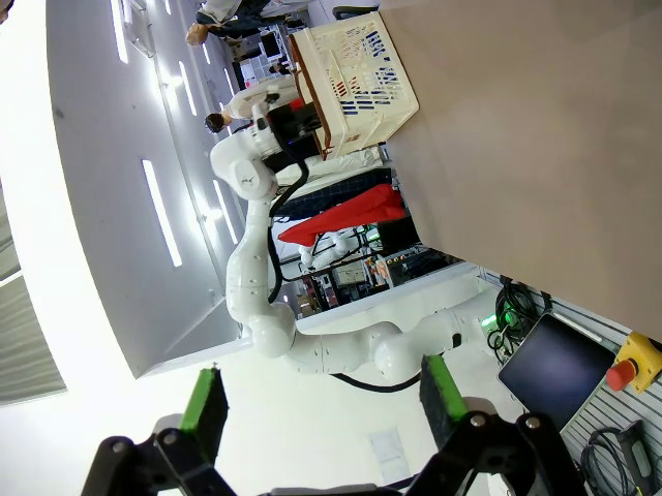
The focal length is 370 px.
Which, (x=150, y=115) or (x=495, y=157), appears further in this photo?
(x=150, y=115)

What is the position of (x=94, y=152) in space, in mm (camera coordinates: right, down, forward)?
(-1817, -794, 2372)

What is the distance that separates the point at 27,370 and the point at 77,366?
779mm

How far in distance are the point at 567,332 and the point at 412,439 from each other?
5.304 ft

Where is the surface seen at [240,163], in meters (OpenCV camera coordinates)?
(-0.219, -0.223, 0.862)

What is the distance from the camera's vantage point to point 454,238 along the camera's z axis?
818 mm

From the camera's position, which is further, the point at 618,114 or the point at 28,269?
the point at 28,269

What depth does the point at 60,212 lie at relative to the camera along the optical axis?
192.9 cm

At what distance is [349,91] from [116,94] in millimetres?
3262

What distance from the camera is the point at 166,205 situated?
3.604 m

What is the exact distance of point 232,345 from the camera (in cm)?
215.8

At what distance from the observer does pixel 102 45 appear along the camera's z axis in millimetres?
2700

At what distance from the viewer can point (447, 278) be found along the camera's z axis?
6.983 ft

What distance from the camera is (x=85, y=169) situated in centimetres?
219.6

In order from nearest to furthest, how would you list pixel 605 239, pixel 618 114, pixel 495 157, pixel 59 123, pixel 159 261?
pixel 618 114 < pixel 605 239 < pixel 495 157 < pixel 59 123 < pixel 159 261

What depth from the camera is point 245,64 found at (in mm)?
6808

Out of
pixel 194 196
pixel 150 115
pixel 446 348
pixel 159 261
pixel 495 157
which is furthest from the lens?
pixel 194 196

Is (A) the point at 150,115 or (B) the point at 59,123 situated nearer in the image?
(B) the point at 59,123

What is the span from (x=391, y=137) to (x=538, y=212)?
0.668 meters

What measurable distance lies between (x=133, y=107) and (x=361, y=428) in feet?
11.821

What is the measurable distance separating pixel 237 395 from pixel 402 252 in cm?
245.6

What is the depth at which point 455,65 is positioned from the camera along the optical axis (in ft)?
1.637

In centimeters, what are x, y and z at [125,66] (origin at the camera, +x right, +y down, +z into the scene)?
(-220.6, -203.3, 319.1)
